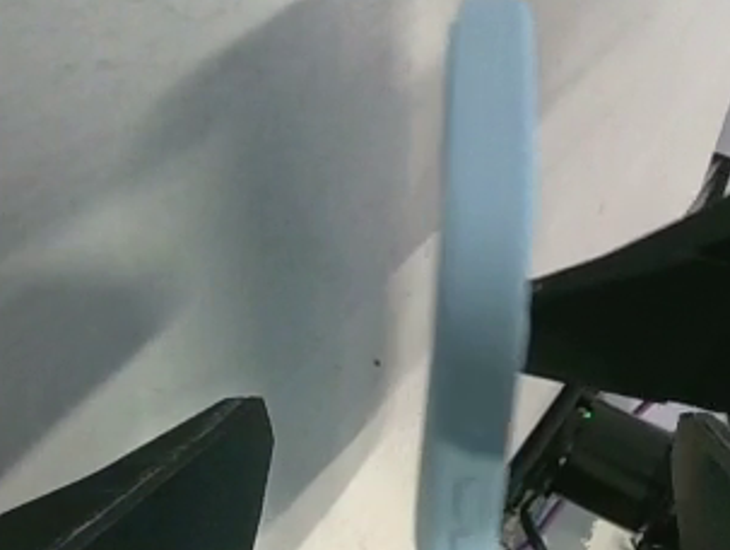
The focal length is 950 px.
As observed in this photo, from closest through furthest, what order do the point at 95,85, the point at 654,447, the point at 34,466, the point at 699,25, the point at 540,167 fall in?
the point at 95,85 → the point at 34,466 → the point at 540,167 → the point at 699,25 → the point at 654,447

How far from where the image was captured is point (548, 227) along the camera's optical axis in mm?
350

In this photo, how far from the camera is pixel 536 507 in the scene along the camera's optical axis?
534 millimetres

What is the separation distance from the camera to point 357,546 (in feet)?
1.002

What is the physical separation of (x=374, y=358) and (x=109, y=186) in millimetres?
123

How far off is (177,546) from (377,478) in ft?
0.617

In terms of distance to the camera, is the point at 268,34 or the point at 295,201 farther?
the point at 295,201

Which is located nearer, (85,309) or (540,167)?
(85,309)

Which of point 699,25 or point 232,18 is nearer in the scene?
point 232,18

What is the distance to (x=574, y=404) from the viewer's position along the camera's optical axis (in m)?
0.520

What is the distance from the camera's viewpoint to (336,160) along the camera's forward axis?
19.3 centimetres

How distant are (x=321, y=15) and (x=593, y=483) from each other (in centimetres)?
39.9

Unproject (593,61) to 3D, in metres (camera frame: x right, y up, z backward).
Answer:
(0.078, 0.072, -0.317)

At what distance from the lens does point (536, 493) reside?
510mm

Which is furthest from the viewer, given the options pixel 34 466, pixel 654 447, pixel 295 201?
pixel 654 447

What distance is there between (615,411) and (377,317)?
322mm

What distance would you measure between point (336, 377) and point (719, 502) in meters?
0.133

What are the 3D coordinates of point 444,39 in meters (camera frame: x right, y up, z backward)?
(0.018, 0.052, -0.213)

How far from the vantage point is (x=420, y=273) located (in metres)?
0.258

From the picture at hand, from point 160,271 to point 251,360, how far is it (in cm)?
4.2

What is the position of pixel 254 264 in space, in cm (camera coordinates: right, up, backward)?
(-2.0, 0.2, -18.2)

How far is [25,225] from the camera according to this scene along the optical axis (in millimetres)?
130

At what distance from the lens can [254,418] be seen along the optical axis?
0.475 feet
